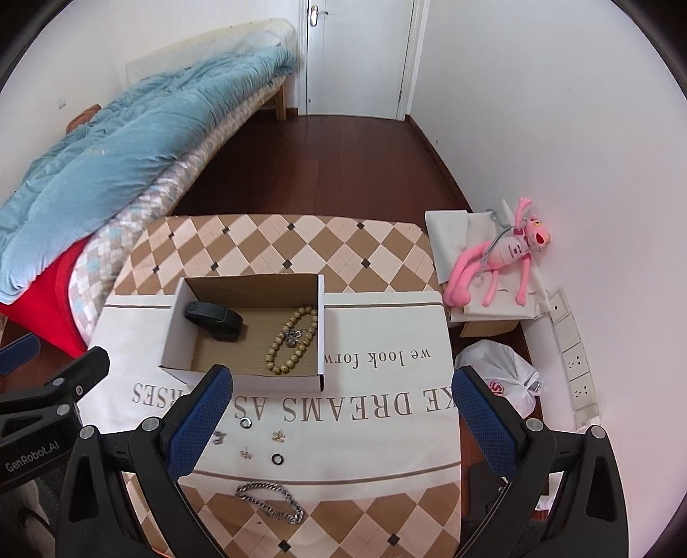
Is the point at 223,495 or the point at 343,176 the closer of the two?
the point at 223,495

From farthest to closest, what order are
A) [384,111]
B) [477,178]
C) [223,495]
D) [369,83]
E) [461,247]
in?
[384,111], [369,83], [477,178], [461,247], [223,495]

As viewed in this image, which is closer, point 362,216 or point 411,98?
point 362,216

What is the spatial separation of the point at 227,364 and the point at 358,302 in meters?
0.196

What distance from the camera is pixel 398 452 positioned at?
25.8cm

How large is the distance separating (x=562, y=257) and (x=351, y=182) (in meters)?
1.067

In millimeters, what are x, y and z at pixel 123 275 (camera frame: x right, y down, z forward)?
(-407, -31, 370)

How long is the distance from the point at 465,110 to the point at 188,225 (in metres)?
1.353

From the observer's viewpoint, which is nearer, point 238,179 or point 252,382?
point 252,382

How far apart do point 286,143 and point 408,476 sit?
1856 millimetres

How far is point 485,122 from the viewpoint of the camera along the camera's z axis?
870mm

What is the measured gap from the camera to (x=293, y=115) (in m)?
1.922

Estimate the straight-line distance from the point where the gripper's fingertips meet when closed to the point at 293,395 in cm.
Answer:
19.2

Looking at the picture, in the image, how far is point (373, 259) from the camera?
41.6cm

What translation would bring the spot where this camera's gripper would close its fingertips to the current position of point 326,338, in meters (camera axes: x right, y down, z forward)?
(-0.020, 0.023, 0.207)

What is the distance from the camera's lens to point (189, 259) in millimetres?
399

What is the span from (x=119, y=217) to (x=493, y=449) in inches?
27.40

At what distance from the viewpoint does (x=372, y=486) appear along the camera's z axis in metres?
0.234

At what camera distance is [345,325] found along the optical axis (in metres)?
0.349

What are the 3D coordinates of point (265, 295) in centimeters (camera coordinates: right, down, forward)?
(-9.7, 0.5, 33.1)

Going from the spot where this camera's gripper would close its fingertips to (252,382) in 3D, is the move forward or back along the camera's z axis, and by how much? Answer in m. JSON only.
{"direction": "forward", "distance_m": 0.124}

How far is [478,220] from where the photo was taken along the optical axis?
2.749ft

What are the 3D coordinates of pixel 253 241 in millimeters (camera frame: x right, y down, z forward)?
(-148, -86, 426)

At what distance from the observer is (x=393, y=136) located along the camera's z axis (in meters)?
1.747

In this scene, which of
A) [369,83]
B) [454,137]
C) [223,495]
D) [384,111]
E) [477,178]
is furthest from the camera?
[384,111]

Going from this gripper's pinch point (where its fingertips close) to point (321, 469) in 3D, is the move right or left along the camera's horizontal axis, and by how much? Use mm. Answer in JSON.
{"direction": "left", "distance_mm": 23}

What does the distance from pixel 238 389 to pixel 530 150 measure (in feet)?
3.395
